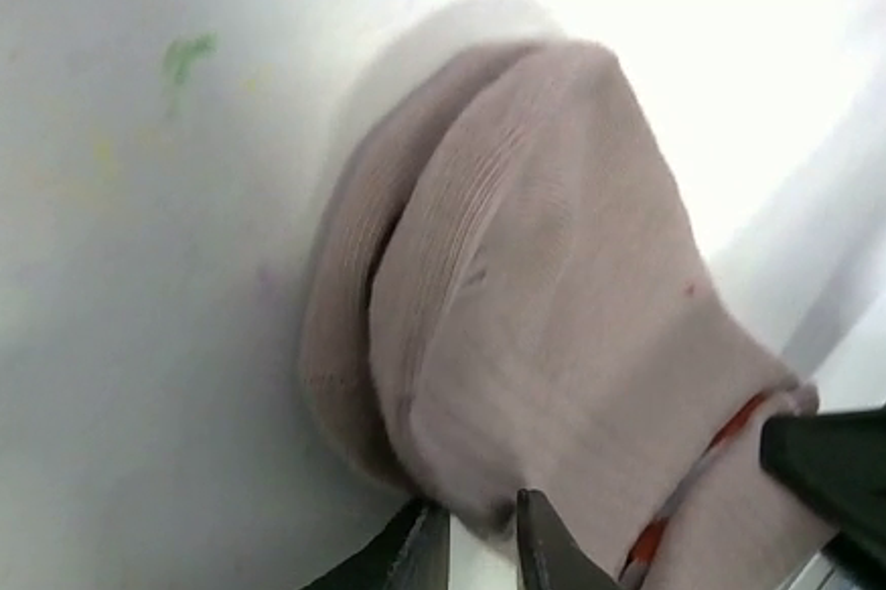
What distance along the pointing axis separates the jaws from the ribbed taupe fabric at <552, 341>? 25 millimetres
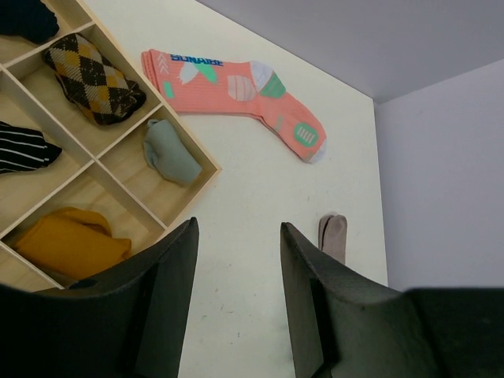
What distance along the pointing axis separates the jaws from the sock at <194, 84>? 321 millimetres
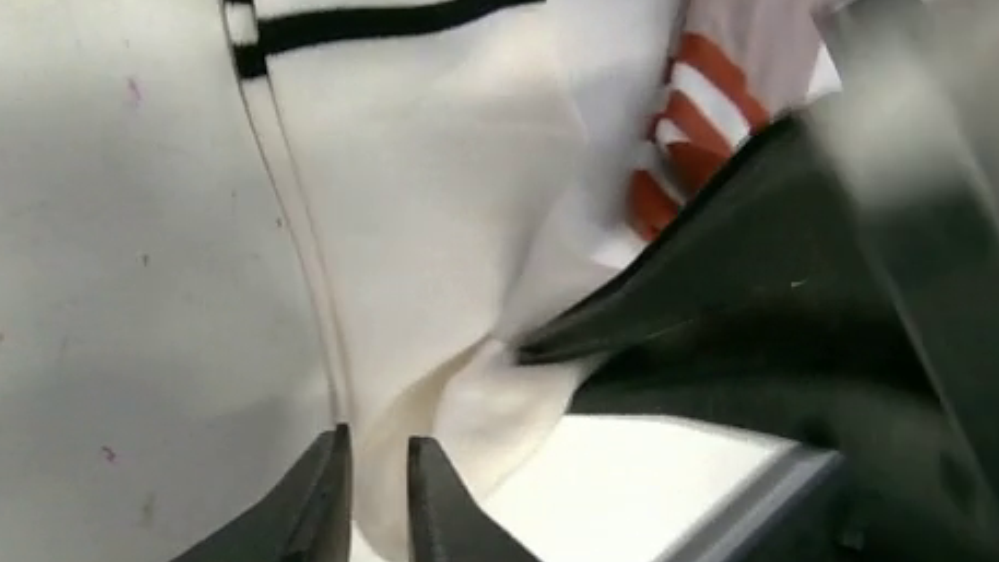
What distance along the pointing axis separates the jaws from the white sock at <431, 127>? 80 millimetres
